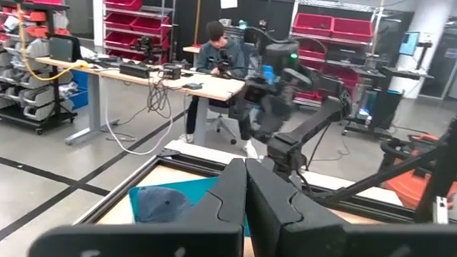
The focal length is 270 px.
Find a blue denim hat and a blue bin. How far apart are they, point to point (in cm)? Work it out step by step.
Blue denim hat: at (163, 202), depth ≈ 58.3 cm
Blue bin: at (193, 188), depth ≈ 66.7 cm
Difference in the image plane ≈ 5.8 cm
Depth difference = 66.7 − 58.3 = 8.4 cm
Straight-line distance = √(difference in the image plane² + depth difference²) = √(5.8² + 8.4²) = 10.2 cm
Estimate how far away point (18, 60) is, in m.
2.597
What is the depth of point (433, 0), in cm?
404.6
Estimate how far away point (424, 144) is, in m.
2.195
